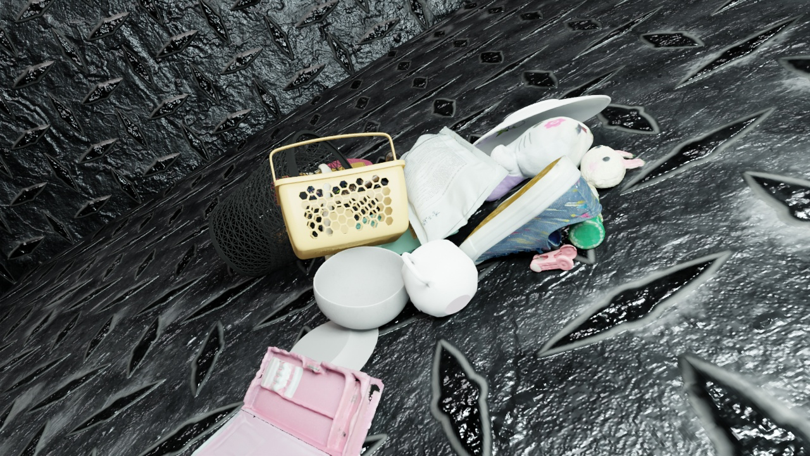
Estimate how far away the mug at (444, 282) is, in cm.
70.6
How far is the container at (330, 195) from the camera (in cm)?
85.0
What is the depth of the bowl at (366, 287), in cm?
80.5
